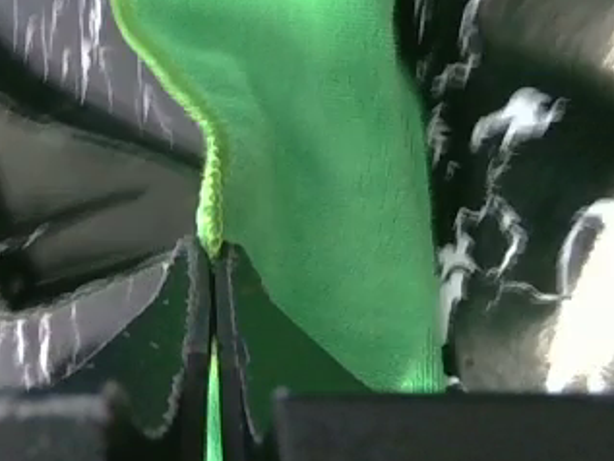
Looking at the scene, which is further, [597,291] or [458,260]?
[458,260]

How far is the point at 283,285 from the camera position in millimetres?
182

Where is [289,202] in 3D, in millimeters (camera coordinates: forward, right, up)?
(188, -5, 7)

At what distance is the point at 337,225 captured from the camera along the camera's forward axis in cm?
19.4

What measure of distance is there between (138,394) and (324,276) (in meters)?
0.116

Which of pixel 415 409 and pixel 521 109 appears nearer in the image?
pixel 415 409

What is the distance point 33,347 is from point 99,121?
277mm

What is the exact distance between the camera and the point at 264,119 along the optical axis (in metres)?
0.191

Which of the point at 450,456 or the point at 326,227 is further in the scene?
the point at 326,227

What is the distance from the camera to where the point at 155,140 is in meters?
0.223

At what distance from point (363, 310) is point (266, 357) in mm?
110

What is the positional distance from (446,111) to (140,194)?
0.089m

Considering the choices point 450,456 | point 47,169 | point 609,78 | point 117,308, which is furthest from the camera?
point 117,308

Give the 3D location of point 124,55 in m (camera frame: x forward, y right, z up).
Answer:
(0.313, -0.078, 0.075)

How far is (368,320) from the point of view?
200 millimetres

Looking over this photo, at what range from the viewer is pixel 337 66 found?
19.7 cm

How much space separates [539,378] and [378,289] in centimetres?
4.8

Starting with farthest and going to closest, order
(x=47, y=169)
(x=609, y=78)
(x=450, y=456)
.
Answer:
(x=47, y=169) → (x=609, y=78) → (x=450, y=456)

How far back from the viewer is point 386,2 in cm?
20.0

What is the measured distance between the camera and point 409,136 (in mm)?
203

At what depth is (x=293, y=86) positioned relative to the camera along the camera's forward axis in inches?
7.71

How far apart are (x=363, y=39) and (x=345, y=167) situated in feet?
0.112

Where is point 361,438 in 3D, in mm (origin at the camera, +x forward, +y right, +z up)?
(35, 2, -9)
